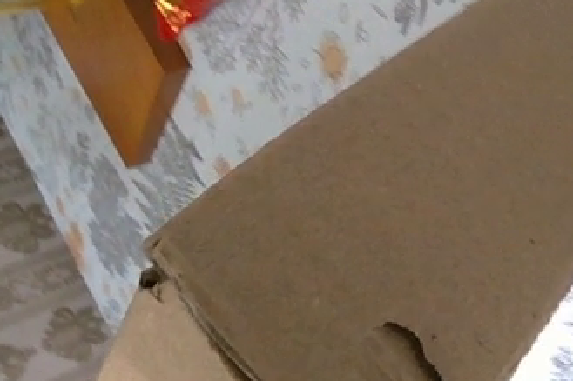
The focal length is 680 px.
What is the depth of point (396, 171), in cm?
10.8
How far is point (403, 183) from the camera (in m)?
0.108
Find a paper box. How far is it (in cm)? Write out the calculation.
Position in the image: (352, 293)
Opposite edges: (235, 169), (519, 357)
Span in pixels = √((519 − 235)² + (357 − 169)²) = 341 px
Real span ≈ 5.3 cm
Depth = focal length × real span / span in pixels = 680 × 5.3 / 341 = 10.6 cm
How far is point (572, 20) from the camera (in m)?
0.148
